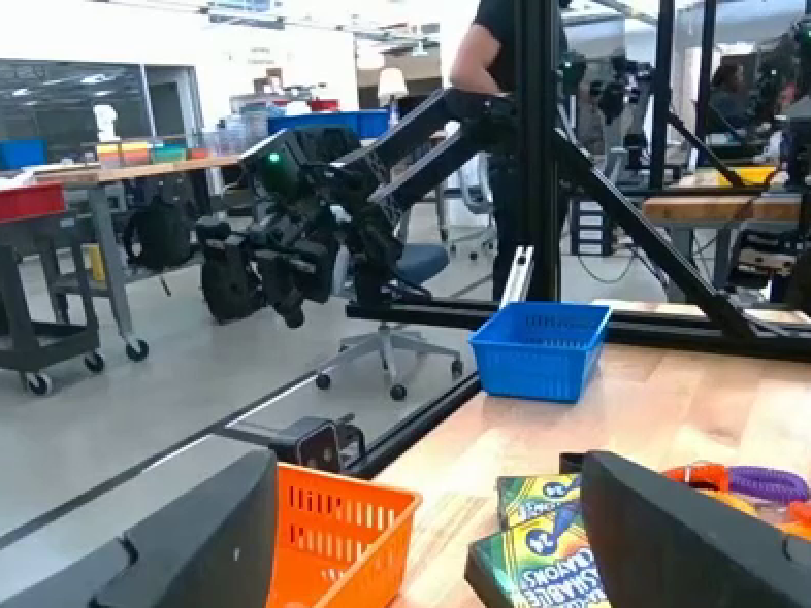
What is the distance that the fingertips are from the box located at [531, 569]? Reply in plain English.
Around 9.3in to the box located at [531, 569].
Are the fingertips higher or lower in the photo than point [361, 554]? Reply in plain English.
In the photo, the fingertips appear higher than point [361, 554].
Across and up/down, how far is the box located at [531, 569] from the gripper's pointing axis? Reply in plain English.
Aligning the claw with the box located at [531, 569] in the end effector's frame takes 2.5in right and 5.9in down.
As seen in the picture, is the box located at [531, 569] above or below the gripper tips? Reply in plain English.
The box located at [531, 569] appears below the gripper tips in the picture.
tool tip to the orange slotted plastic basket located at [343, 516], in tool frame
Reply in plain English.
1.2in left, 6.6in down and 9.6in forward, relative to the hand.
